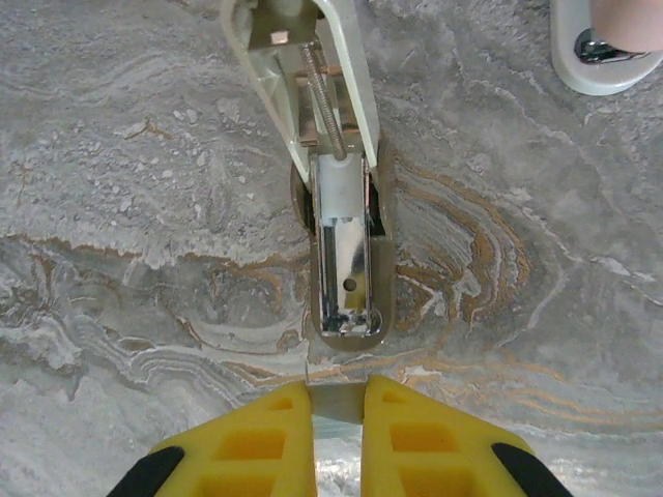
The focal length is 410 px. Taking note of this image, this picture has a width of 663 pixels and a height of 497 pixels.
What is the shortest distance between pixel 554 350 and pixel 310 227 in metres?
0.083

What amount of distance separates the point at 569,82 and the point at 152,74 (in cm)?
14.4

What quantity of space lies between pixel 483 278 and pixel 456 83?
0.203 ft

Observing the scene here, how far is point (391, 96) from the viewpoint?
13.2cm

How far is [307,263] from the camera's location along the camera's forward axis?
141mm

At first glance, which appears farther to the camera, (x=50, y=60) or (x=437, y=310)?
(x=50, y=60)

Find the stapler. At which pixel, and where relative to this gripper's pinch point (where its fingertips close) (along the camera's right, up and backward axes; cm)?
(342, 258), offset (0.2, 3.3, -2.6)

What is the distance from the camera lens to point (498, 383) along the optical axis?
126 mm

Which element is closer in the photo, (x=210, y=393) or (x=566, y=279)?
(x=566, y=279)

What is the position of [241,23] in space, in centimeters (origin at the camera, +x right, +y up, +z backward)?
(-1.6, 4.0, -7.2)

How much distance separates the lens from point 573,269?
12.0 cm

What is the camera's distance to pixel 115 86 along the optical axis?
0.159 meters

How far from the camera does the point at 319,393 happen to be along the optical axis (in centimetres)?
8.7

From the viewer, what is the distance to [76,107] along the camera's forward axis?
0.164 m

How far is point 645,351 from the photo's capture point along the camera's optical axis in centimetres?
11.6

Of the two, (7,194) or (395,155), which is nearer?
(395,155)

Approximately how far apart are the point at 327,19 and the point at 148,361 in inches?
5.64

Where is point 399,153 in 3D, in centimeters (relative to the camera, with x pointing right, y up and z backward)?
(2.2, 3.1, -13.2)
